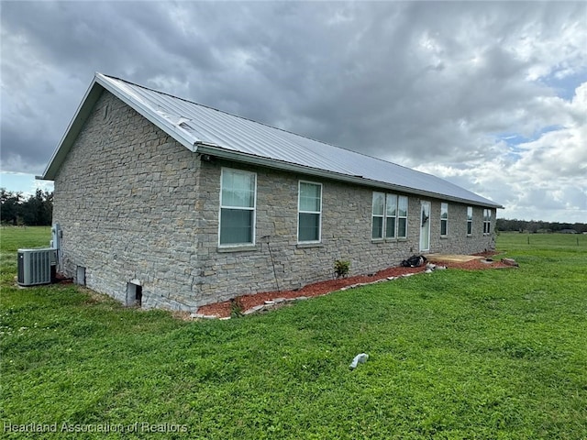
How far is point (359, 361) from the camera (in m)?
3.83
